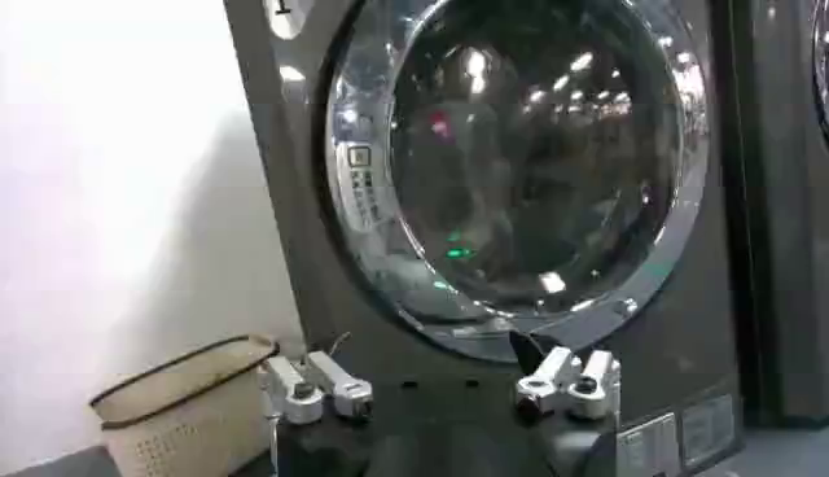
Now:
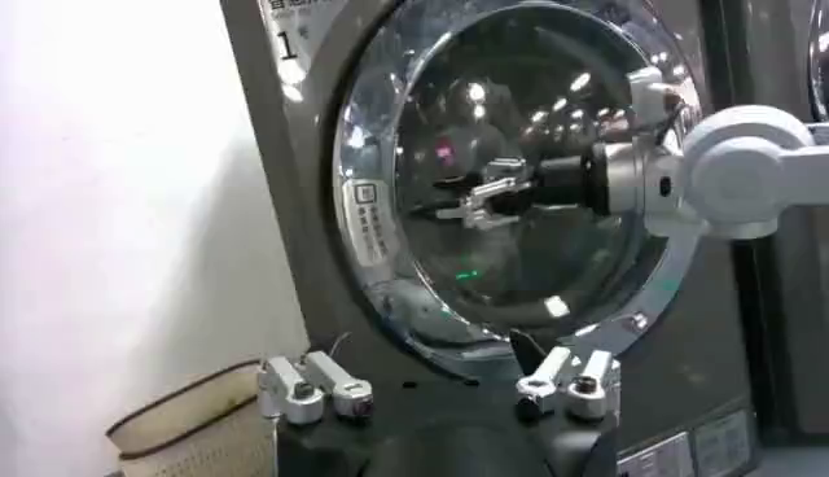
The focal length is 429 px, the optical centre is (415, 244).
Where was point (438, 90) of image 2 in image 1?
[435, 61]
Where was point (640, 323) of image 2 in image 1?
[630, 307]
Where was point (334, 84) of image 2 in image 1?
[329, 45]
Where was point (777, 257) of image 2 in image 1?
[772, 246]
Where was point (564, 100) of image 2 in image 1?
[564, 79]
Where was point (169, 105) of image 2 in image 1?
[160, 73]
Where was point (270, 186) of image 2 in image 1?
[261, 151]
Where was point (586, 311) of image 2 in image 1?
[581, 288]
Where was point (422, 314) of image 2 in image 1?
[415, 289]
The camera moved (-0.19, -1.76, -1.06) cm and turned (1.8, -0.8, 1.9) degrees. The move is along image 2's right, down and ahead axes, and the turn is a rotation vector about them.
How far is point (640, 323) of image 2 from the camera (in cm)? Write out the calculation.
Same point in image 1: (630, 307)
Lens distortion: small
Corrected for the turn = (630, 307) rotated by (-1.8, 0.8, -1.9) degrees = (641, 314)
Shift in y = 314 − 323 = -9 px, too small to triangulate
Estimated depth ≈ 61.0 cm
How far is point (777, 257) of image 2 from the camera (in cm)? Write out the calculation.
Same point in image 1: (772, 246)
Lens distortion: small
Corrected for the turn = (772, 246) rotated by (-1.8, 0.8, -1.9) degrees = (782, 248)
Shift in y = 248 − 257 = -9 px, too small to triangulate
Estimated depth ≈ 72.2 cm
